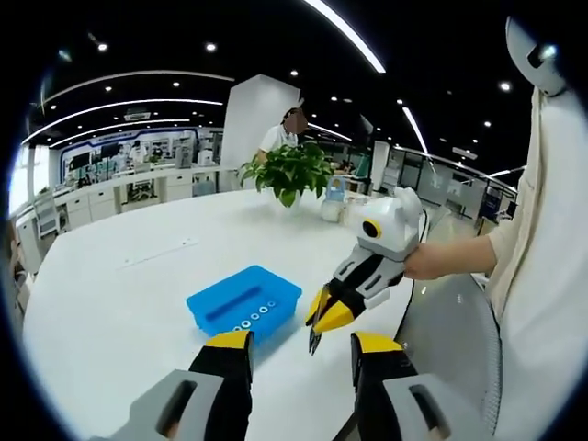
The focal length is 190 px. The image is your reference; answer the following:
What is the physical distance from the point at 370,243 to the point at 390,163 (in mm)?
5679

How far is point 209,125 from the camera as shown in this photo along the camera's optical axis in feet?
14.680

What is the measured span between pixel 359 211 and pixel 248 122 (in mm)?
3054

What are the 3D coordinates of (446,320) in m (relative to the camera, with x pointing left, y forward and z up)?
(-0.245, 0.245, -0.142)

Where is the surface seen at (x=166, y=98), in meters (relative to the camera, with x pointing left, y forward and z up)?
(3.274, 2.785, 3.299)

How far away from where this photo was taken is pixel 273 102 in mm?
2548

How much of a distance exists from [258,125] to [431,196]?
4535mm

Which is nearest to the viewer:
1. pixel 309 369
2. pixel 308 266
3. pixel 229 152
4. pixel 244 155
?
pixel 309 369

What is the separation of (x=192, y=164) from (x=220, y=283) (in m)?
3.347

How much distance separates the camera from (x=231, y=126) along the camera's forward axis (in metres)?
2.842

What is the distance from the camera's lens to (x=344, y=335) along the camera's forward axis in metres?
0.302

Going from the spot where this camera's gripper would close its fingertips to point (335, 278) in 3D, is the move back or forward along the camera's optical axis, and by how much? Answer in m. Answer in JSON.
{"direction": "forward", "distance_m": 0.128}

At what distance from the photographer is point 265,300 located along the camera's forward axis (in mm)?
356

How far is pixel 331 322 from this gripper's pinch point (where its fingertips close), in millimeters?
94

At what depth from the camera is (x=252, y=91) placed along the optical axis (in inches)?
92.33

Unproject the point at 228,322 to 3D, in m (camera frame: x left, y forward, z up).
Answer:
(0.130, 0.289, -0.145)

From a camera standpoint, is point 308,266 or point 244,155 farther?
point 244,155

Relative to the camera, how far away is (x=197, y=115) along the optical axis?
4086mm

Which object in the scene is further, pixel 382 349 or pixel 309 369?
pixel 309 369

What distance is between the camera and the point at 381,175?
5110 millimetres

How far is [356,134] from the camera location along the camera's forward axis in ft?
5.896

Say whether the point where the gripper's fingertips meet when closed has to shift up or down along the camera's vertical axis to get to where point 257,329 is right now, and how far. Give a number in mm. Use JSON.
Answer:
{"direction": "down", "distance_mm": 71}

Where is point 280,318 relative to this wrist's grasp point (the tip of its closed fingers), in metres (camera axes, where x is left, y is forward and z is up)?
(0.043, 0.183, -0.074)

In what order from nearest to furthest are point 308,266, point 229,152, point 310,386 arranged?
point 310,386
point 308,266
point 229,152

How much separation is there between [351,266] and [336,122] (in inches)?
205.72

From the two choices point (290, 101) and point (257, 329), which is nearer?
point (257, 329)

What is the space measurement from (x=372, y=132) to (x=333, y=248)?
5.909ft
